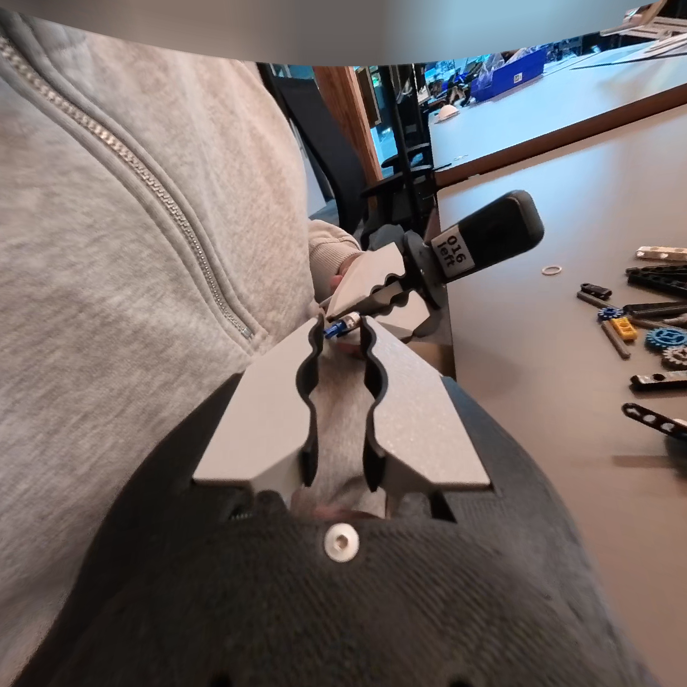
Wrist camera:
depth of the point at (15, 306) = 0.083 metres
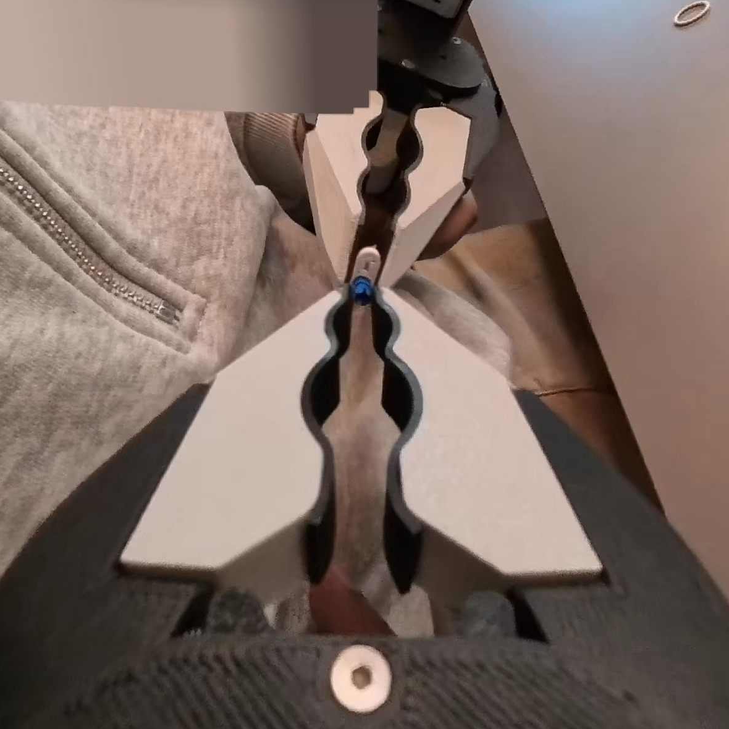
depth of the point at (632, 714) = 0.050 metres
